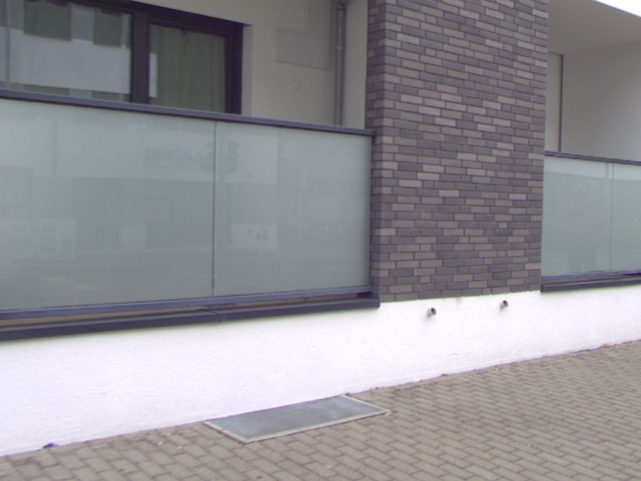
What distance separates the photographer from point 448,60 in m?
5.79

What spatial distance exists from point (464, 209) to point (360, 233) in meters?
1.03

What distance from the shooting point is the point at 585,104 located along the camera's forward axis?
30.4 ft

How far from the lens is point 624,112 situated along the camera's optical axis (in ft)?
29.0

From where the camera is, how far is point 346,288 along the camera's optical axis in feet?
17.5

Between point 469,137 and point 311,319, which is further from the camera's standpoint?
point 469,137

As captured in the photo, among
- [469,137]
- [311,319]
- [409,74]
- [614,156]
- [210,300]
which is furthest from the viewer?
[614,156]

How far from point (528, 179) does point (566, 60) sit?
3.75 meters

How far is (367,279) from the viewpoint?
5.51m

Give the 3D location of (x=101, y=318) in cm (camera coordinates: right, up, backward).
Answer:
(-122, -42, -422)

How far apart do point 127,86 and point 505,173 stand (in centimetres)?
330

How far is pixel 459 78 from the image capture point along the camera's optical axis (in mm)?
5846

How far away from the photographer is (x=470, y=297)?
6080 mm

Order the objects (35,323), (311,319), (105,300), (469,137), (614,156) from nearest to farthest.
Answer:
(35,323), (105,300), (311,319), (469,137), (614,156)

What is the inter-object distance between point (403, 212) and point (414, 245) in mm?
271

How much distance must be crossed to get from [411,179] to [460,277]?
937 millimetres

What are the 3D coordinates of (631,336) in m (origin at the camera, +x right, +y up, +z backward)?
(3.26, -0.96, -7.62)

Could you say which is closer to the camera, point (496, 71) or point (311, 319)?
point (311, 319)

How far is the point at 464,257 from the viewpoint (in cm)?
597

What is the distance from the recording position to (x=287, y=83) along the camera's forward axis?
22.9 feet

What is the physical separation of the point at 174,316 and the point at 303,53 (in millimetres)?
3474

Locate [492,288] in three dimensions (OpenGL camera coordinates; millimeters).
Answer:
(1469, -388, -6243)

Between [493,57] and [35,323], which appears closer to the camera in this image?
[35,323]
